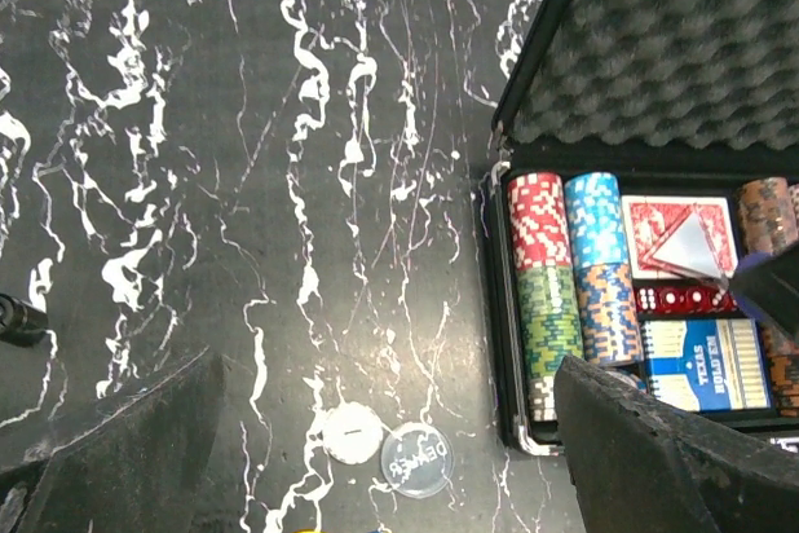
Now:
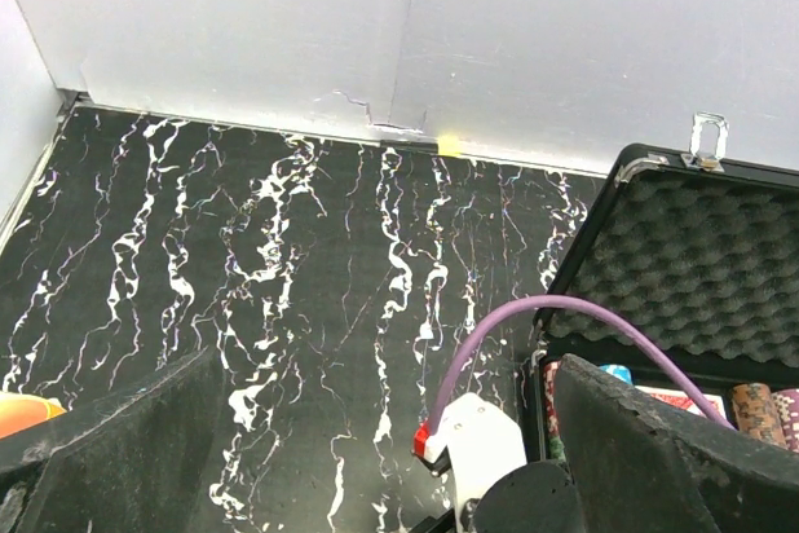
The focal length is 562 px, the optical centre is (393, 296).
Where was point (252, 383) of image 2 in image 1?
[131, 248]
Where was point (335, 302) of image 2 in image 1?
[228, 124]
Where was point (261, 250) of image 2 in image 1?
[115, 61]
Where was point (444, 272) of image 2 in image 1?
[371, 67]
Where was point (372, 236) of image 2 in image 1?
[269, 24]
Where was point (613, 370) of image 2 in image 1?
[597, 183]
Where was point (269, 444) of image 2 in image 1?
[164, 323]
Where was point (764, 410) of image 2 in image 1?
[779, 211]
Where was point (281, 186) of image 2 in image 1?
out of view
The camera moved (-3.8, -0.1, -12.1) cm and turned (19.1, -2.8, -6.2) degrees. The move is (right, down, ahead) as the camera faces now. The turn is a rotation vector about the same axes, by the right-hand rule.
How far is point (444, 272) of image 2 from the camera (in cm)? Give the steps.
Match in image 1: (371, 67)
Lens distortion: small
With the camera's turn undone = (371, 67) rotated by (-19.1, 2.8, 6.2) degrees = (413, 266)
Parallax in x = 413 - 444 = -31 px
Pixels from centre = 413 - 393 = 20 px
Depth = (focal length · move right - pixels from centre · move ahead) / parallax = (562 · (-3.8) - 20 · (-12.1)) / (-31) = (-2135.6 - (-242)) / (-31) = -1893.6 / (-31) = 61.1 cm
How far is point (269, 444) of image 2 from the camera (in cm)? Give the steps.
Match in image 1: (164, 323)
Lens distortion: small
With the camera's turn undone = (164, 323) rotated by (-19.1, 2.8, 6.2) degrees = (169, 493)
Parallax in x = 169 - 269 = -100 px
Pixels from centre = 169 - 393 = -224 px
Depth = (focal length · move right - pixels from centre · move ahead) / parallax = (562 · (-3.8) - (-224) · (-12.1)) / (-100) = (-2135.6 - 2710.4) / (-100) = -4846 / (-100) = 48.5 cm
